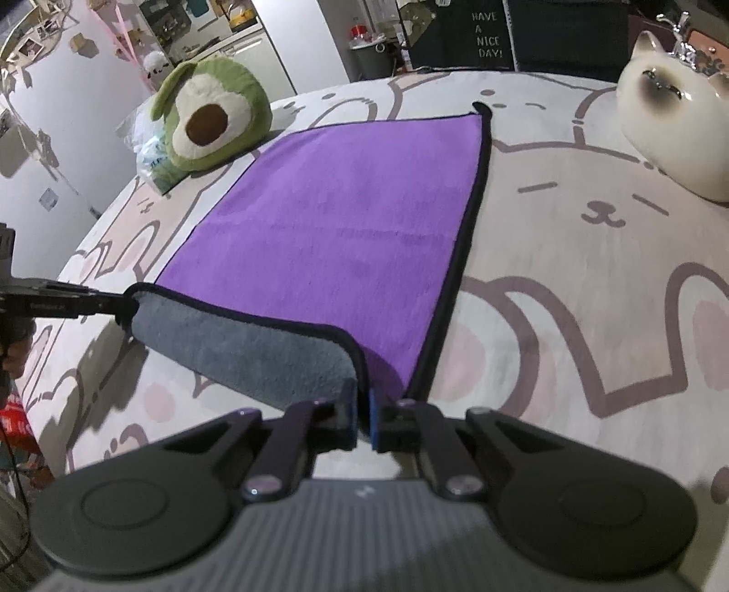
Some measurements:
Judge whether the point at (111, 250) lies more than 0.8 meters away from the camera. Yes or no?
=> No
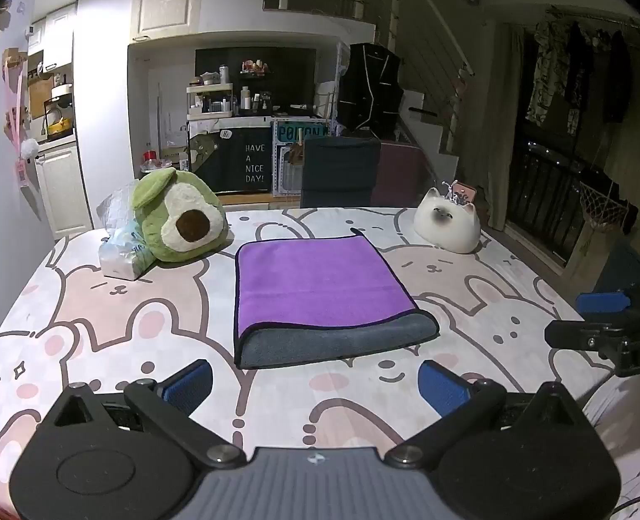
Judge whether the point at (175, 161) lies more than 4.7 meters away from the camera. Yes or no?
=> No
